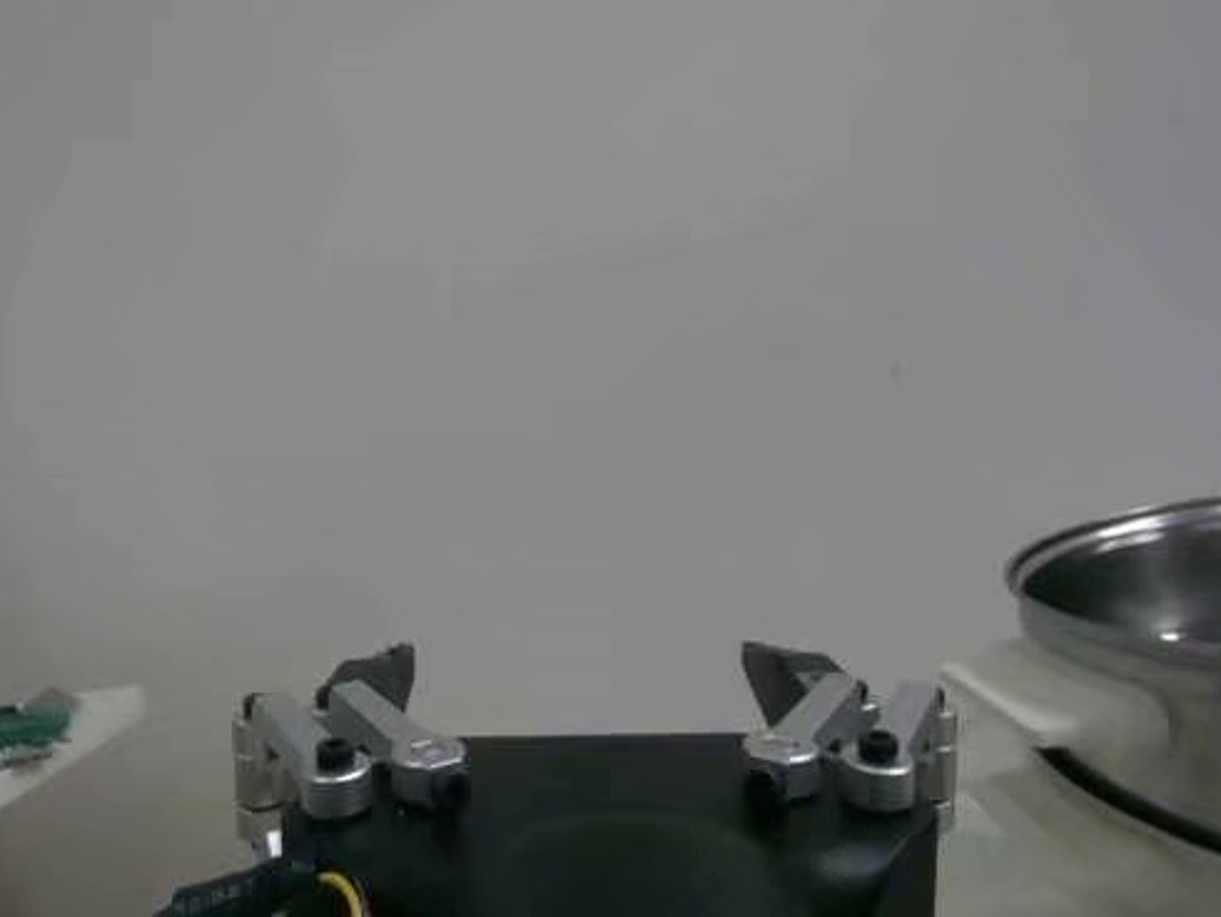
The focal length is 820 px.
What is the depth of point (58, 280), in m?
0.673
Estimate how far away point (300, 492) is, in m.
0.664
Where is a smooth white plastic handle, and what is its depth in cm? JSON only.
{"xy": [1070, 708], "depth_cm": 30.4}
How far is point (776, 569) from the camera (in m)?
0.628
